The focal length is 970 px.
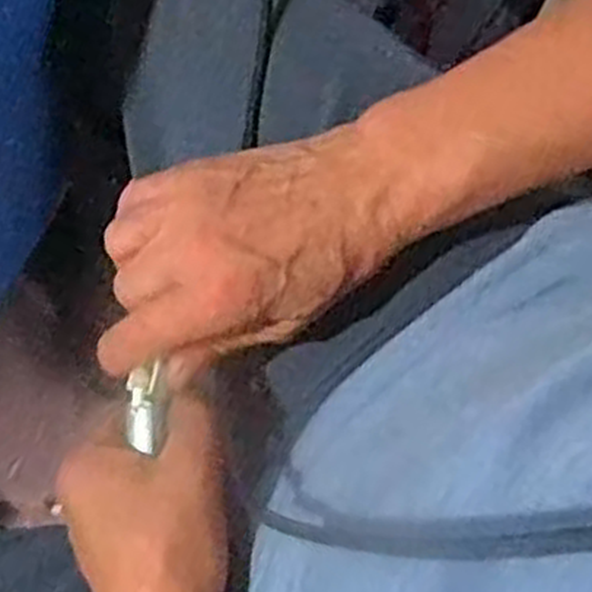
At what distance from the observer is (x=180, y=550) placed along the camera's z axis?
37.5cm

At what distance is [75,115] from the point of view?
64.6 cm

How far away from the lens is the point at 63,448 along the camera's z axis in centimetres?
97.5

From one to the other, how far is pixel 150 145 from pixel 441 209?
0.647ft

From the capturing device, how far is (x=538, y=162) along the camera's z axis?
0.393 meters

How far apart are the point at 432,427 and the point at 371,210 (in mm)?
97

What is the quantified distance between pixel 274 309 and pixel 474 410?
0.092 m

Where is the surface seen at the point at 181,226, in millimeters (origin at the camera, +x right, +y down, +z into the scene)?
(-47, -28, 393)

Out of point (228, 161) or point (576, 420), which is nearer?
point (576, 420)

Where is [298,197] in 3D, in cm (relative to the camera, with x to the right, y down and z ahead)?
(0.0, -4.0, 40.4)

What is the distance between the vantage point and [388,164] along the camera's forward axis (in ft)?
1.308

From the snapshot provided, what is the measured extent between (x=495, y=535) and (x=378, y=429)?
2.63 inches

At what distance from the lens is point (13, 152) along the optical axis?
63.6 centimetres

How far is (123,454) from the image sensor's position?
399 mm

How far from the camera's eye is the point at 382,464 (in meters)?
0.341

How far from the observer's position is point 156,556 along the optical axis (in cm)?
37.3

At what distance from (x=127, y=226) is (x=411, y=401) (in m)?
0.141

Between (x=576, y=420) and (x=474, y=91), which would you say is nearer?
(x=576, y=420)

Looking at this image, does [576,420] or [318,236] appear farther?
[318,236]

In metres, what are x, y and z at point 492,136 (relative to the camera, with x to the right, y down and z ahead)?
(0.073, -0.061, 0.391)

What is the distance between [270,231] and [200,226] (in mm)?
28
